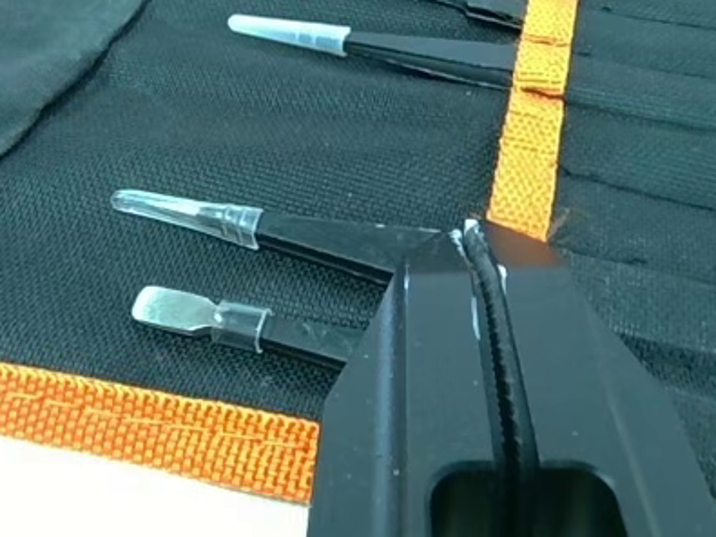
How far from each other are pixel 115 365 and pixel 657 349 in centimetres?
8.1

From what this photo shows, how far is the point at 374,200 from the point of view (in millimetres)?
123

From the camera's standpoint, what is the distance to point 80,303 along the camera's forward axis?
0.376ft

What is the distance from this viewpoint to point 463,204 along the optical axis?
12.1 cm

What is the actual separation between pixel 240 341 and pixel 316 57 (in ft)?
0.225

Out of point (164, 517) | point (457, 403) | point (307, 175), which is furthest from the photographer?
point (307, 175)

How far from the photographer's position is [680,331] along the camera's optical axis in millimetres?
105

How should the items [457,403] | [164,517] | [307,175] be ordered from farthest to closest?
[307,175] > [164,517] > [457,403]

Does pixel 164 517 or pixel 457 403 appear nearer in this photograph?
pixel 457 403

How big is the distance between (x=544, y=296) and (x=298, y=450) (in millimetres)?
45

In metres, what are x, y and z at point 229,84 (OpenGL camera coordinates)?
(-0.026, 0.038, -0.143)

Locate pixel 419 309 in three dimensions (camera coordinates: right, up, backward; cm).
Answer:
(0.6, -0.4, -7.2)

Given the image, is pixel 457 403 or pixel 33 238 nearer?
pixel 457 403

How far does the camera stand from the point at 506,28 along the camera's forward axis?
15.0cm

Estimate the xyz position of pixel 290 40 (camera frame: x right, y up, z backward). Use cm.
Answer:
(-1.5, 4.9, -14.9)

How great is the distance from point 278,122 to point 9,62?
0.192 ft

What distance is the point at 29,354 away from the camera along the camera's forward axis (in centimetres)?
11.1

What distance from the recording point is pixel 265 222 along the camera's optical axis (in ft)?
0.384

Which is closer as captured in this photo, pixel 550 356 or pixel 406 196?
pixel 550 356

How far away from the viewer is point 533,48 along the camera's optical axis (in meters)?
0.140

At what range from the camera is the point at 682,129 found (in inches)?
5.02

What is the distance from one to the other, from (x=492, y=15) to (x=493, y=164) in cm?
4.4
